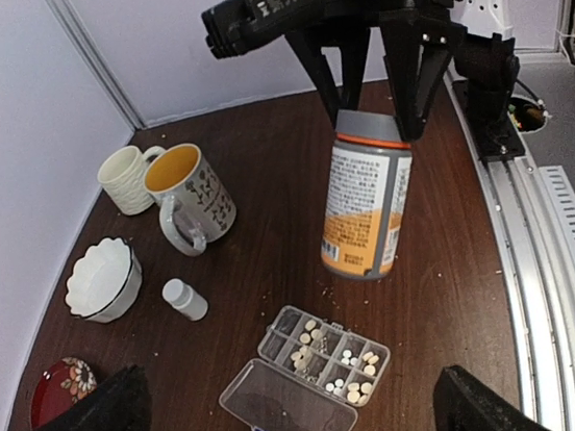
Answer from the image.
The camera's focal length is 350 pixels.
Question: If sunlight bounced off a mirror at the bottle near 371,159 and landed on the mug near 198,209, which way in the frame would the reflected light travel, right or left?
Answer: left

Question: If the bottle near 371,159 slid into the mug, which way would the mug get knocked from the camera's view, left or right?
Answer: left

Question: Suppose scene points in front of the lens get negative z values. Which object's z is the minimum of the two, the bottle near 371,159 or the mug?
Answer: the mug

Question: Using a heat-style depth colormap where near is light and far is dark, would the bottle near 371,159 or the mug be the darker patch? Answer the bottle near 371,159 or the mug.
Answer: the mug

